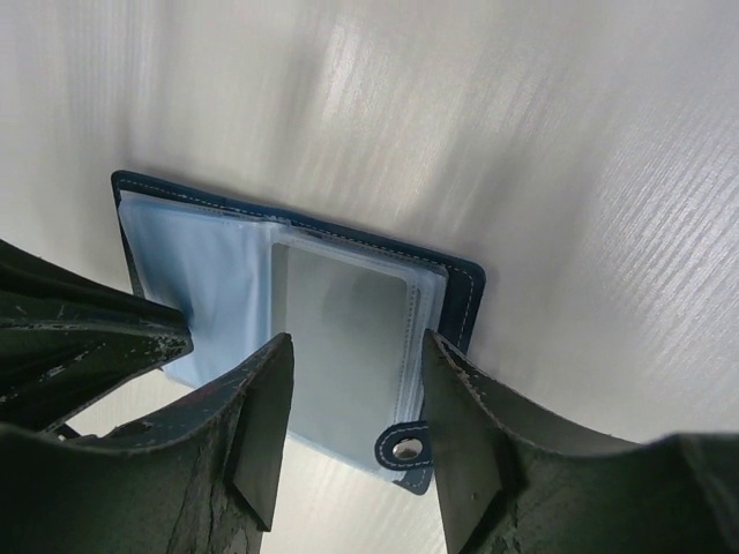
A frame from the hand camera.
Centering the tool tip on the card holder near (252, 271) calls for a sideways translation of 4.2 centimeters to the left.
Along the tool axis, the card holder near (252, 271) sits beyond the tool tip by 3.7 centimeters.
